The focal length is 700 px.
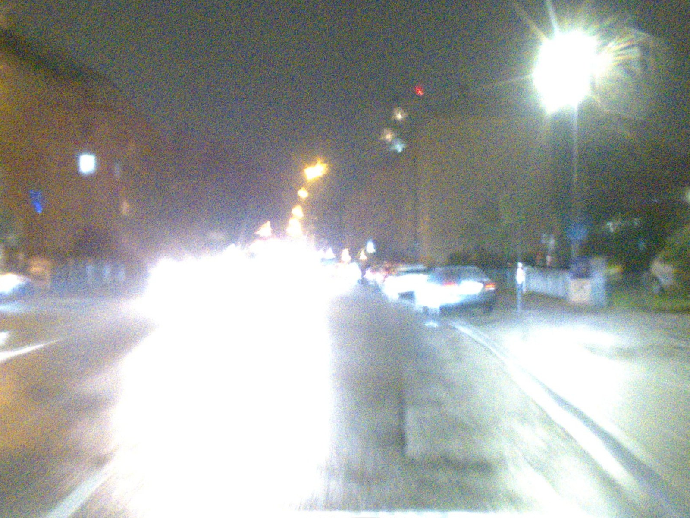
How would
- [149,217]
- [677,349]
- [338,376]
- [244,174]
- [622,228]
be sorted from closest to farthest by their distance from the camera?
[338,376] → [677,349] → [622,228] → [244,174] → [149,217]

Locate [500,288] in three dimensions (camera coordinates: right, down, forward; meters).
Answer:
(4.76, 0.84, 21.15)

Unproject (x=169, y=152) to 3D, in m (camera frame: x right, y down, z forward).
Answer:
(-11.98, -6.97, 47.97)

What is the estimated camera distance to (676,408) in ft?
23.8

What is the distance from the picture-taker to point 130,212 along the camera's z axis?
67.9 metres

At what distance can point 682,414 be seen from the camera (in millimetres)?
6892

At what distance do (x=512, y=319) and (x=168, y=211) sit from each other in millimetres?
34087

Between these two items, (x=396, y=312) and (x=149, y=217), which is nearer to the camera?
(x=396, y=312)

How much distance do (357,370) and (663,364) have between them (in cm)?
488

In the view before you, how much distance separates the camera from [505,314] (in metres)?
21.1

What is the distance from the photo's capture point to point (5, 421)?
697cm

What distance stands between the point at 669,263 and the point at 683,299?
1203 millimetres

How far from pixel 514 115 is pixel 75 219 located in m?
41.9

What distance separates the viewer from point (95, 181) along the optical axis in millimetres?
60191

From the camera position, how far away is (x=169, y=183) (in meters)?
48.8

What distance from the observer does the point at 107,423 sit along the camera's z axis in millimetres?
6801

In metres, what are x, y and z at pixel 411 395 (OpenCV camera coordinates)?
(0.79, 1.54, 8.24)

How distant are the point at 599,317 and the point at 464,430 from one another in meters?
17.7

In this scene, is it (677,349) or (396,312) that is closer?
(677,349)

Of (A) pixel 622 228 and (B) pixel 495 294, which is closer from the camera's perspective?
(B) pixel 495 294

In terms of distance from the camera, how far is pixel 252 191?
2000 inches

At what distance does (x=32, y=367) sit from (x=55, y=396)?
2.54 metres

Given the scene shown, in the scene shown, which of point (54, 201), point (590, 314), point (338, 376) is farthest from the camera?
point (54, 201)
